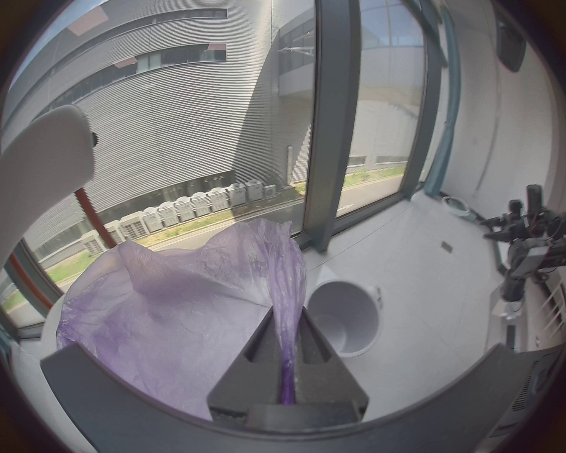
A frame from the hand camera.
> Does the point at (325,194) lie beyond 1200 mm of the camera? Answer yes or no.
No
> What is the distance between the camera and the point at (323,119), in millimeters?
521 mm
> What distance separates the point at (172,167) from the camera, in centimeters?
42.7 cm
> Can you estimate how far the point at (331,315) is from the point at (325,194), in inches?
20.2 in
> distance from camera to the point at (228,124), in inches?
17.4 in
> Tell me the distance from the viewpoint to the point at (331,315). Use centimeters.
54.7 cm
